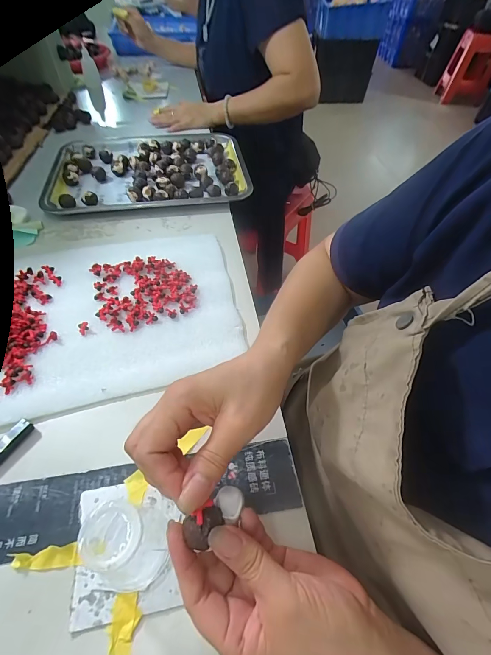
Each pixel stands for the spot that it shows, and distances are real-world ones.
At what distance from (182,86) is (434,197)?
1.190 metres

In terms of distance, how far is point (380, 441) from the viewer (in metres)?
0.193

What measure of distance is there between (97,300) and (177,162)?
0.343 metres

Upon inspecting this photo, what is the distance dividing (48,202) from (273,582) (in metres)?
0.592

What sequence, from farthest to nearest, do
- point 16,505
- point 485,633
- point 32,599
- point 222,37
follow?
point 222,37 → point 16,505 → point 32,599 → point 485,633

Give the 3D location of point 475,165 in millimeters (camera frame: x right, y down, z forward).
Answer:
(141, -99, 195)

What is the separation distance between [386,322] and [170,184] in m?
0.465

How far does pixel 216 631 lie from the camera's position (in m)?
0.180

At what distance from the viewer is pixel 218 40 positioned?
0.731 m

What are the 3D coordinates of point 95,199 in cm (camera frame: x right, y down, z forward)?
(-25.3, -21.6, 53.3)

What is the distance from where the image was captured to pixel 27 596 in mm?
232

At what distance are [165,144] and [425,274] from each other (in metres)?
0.622

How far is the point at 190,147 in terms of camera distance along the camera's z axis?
635 mm

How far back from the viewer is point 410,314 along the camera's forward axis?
21.6cm

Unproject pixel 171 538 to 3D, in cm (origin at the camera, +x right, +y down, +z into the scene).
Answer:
(-4.5, 12.9, 19.3)

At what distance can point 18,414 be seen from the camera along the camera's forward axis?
1.020ft

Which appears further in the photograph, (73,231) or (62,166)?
(62,166)

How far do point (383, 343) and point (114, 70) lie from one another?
1.219 metres

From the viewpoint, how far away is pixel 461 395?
19.3cm

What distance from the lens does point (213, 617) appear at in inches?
7.21

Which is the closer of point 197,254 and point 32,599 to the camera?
point 32,599

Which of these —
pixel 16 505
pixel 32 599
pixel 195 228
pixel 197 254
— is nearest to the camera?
pixel 32 599
